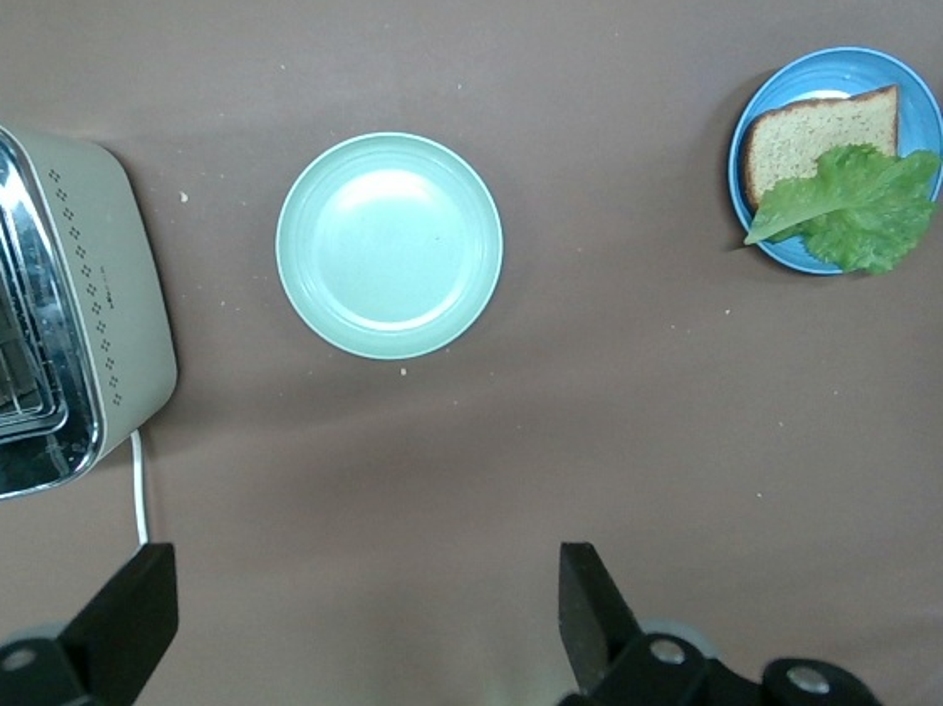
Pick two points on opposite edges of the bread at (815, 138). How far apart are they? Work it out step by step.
Real span ≈ 14.6 cm
Endpoints: (744, 166), (899, 106)
Apparent span = √((899 − 744)² + (166 − 106)²) = 166 px
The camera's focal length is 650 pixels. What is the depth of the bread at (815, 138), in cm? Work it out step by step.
Depth = focal length × real span / apparent span = 650 × 14.6 / 166 = 57.2 cm
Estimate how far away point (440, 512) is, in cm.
63.6
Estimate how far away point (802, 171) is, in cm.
58.1
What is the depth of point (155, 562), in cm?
13.8
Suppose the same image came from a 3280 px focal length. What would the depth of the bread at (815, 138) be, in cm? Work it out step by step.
Depth = focal length × real span / apparent span = 3280 × 14.6 / 166 = 288.5 cm
